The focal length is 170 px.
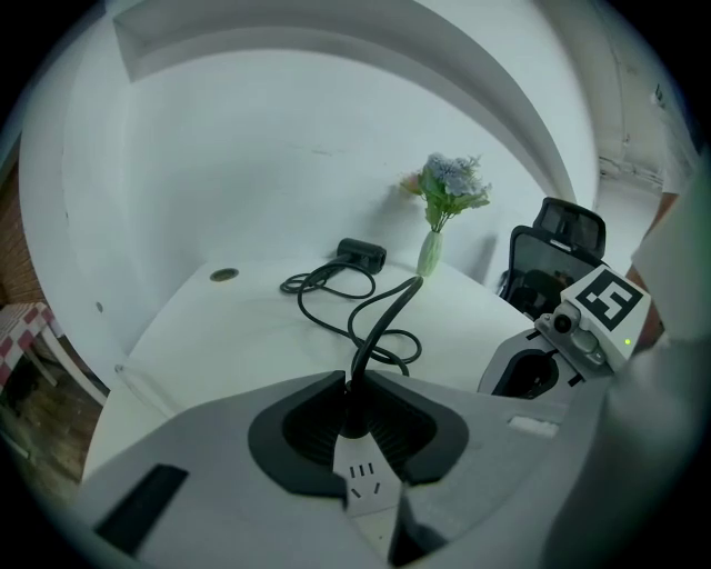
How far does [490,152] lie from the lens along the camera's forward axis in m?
0.485

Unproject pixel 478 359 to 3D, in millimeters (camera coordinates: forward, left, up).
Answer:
(212, -190, -117)

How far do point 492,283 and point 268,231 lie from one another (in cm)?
124.6

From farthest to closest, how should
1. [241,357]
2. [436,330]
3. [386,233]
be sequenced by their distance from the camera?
1. [386,233]
2. [436,330]
3. [241,357]

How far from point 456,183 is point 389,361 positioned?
0.365 metres

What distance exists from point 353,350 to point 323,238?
0.347 metres

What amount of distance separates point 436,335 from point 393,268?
27.8 cm

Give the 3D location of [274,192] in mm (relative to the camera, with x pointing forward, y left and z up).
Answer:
(372, 203, 231)

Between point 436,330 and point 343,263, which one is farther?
point 343,263

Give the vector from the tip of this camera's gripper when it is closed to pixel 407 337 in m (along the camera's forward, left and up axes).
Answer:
(0.135, -0.072, -0.029)

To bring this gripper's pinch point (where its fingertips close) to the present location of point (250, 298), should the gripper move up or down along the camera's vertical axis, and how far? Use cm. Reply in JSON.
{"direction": "up", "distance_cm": 2.6}

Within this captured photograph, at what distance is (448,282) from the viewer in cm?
45.6

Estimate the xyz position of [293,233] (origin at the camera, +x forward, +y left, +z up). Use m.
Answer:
(0.436, 0.169, 0.138)

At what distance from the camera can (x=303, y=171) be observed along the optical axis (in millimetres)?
369

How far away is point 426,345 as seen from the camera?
23.5cm

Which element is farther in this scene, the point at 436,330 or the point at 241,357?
the point at 436,330

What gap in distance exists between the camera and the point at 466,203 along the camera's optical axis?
317 millimetres

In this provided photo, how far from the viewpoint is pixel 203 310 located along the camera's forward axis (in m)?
0.234

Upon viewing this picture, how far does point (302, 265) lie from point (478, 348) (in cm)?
43.4

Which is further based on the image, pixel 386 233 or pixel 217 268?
pixel 386 233

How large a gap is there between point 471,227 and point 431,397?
0.805 metres

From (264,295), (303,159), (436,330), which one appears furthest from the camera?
(303,159)

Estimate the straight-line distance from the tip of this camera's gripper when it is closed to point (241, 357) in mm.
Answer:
170

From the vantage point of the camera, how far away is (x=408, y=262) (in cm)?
56.2

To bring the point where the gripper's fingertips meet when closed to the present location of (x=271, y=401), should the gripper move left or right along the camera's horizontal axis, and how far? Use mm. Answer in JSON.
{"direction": "left", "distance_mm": 44}

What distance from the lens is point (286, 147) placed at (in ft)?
1.072

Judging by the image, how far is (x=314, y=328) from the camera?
0.245 m
